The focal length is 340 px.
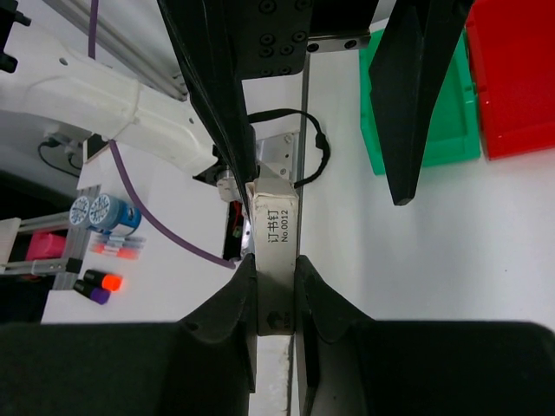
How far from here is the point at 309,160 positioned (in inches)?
20.55

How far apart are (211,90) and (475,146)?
1.126 feet

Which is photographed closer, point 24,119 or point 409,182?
point 409,182

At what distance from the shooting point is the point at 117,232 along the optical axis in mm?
659

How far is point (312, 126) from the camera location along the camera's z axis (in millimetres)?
538

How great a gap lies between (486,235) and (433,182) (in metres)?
0.087

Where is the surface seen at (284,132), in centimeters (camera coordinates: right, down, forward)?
(0.2, -13.0, 55.4)

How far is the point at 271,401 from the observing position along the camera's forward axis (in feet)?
1.393

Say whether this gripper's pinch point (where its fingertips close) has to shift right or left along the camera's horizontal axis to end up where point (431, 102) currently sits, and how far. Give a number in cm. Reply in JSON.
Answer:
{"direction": "right", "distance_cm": 6.2}

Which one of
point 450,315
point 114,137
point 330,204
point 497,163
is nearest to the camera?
point 114,137

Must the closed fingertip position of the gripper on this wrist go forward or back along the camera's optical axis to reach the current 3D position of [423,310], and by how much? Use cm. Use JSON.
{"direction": "forward", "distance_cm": 22.9}

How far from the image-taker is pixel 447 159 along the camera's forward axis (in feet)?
1.278

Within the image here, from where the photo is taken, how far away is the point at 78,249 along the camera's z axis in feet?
2.415

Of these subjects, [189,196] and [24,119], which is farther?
[24,119]

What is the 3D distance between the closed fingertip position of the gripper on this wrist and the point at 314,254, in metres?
0.323

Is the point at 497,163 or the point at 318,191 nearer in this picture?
the point at 497,163

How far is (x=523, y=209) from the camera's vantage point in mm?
362

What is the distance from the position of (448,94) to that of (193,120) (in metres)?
0.325

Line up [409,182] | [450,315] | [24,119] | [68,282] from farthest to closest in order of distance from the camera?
1. [24,119]
2. [68,282]
3. [450,315]
4. [409,182]

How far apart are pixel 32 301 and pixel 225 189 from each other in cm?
77.0

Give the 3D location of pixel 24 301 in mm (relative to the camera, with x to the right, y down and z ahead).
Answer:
(-668, 229, 870)

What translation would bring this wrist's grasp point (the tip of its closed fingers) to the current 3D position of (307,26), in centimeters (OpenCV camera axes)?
(1.3, -10.4, 0.2)

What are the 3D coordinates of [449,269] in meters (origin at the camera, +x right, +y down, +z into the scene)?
(0.185, 0.064, 0.379)

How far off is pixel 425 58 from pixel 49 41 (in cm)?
29.9

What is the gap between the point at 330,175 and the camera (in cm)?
49.4

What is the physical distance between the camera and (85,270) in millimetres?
700

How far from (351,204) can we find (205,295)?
26.3cm
